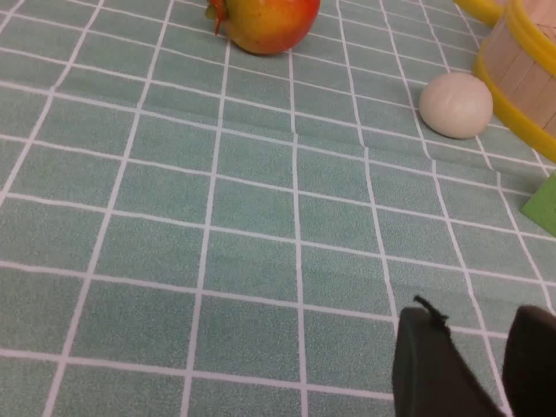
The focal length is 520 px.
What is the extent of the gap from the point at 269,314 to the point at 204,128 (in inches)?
5.16

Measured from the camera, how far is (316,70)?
398 mm

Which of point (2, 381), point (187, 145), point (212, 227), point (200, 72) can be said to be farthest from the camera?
point (200, 72)

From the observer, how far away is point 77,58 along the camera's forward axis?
1.092 feet

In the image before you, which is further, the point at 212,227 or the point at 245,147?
the point at 245,147

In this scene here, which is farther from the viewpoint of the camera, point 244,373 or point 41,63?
point 41,63

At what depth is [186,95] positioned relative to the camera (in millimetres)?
335

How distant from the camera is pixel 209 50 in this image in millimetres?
382

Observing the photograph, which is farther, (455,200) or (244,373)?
(455,200)

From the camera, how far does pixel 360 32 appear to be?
46.2 centimetres

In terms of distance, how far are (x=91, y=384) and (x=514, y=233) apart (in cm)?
25.2

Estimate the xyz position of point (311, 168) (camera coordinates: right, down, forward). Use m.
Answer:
(0.020, -0.024, 0.316)

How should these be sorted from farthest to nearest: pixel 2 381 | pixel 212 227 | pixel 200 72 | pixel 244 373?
pixel 200 72 > pixel 212 227 > pixel 244 373 > pixel 2 381

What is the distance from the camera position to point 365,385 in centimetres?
22.3

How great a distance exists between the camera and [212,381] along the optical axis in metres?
0.208

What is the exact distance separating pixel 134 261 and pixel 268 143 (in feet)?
0.398

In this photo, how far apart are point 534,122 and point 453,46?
0.437 ft

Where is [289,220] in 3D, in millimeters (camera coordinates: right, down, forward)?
(6, 6, 280)

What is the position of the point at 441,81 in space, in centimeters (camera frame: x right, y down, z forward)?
(11.7, -9.1, 38.0)

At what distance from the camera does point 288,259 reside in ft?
0.859

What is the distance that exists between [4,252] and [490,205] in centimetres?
27.5

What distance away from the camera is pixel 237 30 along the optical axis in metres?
0.375

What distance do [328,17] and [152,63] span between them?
0.189 meters
